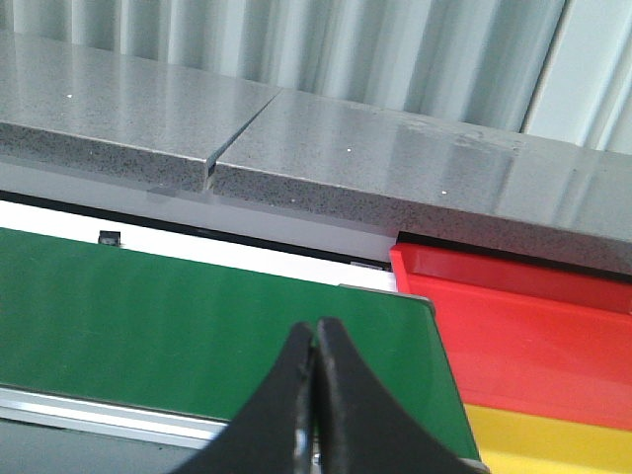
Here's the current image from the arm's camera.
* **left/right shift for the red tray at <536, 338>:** Right 21.9 cm.
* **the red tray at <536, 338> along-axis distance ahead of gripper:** 32.4 cm.
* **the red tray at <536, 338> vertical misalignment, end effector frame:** Down 20.7 cm.
